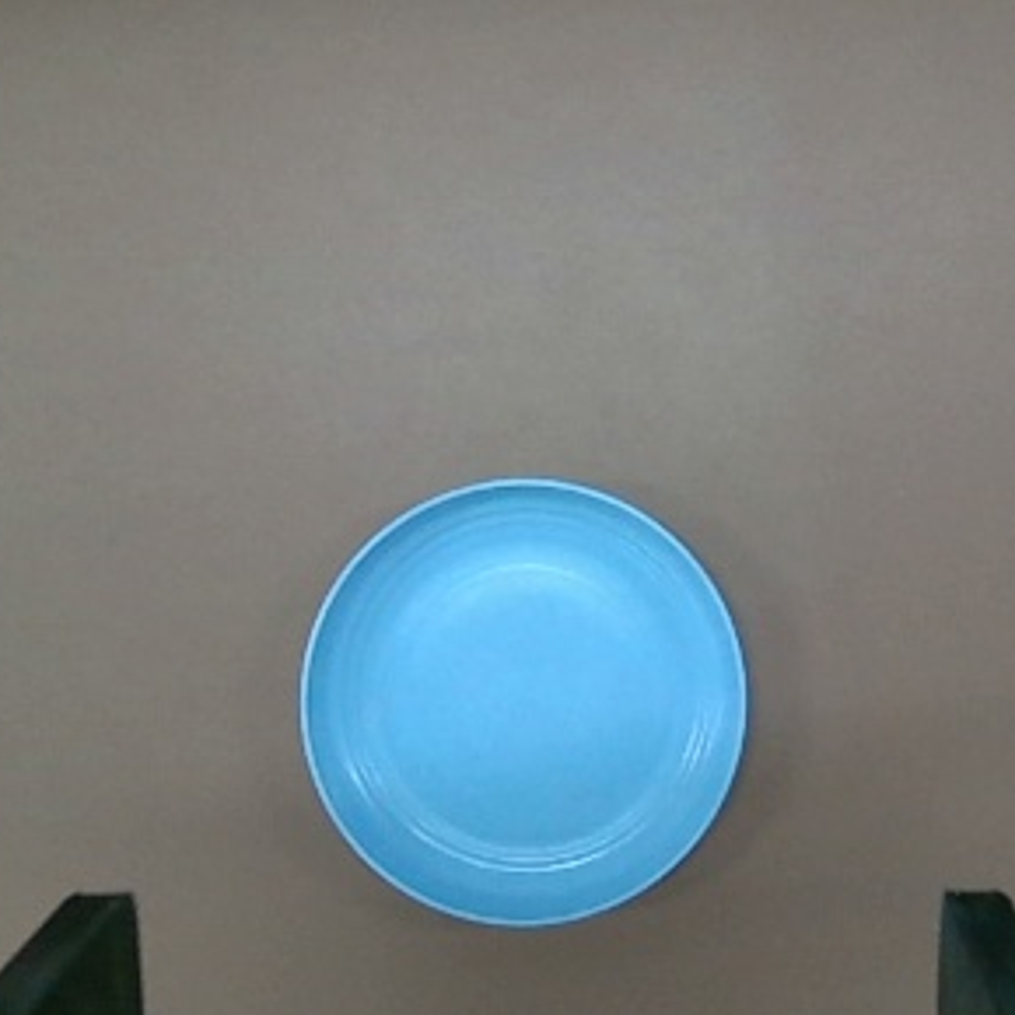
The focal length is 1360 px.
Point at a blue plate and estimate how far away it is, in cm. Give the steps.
Position in the image: (523, 687)
Endpoints: (523, 481), (523, 925)
Size in the image = 925 - 481 = 444 px
Actual size ≈ 19.8 cm
Distance = focal length · actual size / size in the image = 1360 · 19.8 / 444 = 60.6 cm
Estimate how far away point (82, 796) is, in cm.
62.1
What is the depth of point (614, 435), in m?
0.630
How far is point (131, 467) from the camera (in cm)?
62.7
